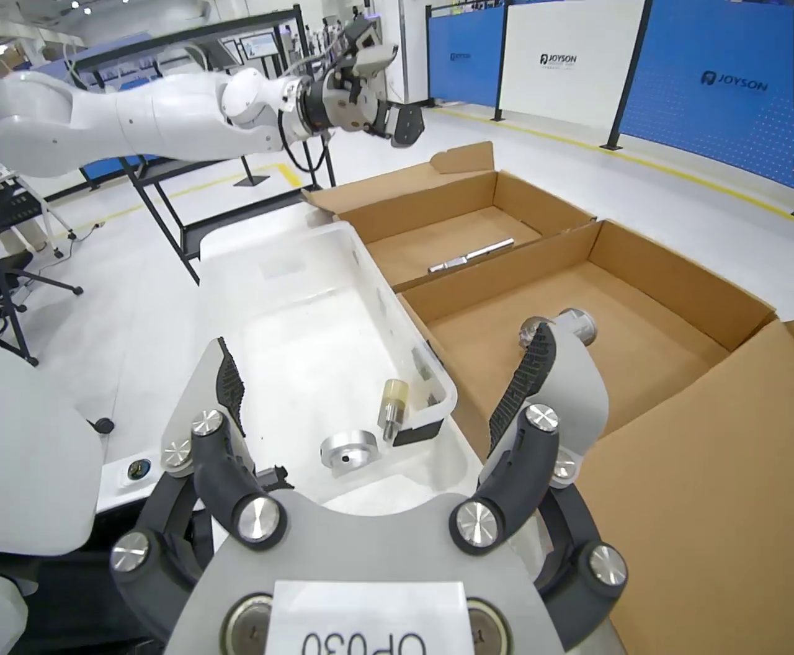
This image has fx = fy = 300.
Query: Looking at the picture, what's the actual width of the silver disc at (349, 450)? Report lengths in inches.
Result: Somewhere near 1.3 inches.
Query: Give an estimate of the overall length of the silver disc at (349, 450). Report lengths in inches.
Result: 2.0 inches, roughly.
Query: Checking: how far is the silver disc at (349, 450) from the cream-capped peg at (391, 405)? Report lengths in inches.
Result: roughly 2.2 inches
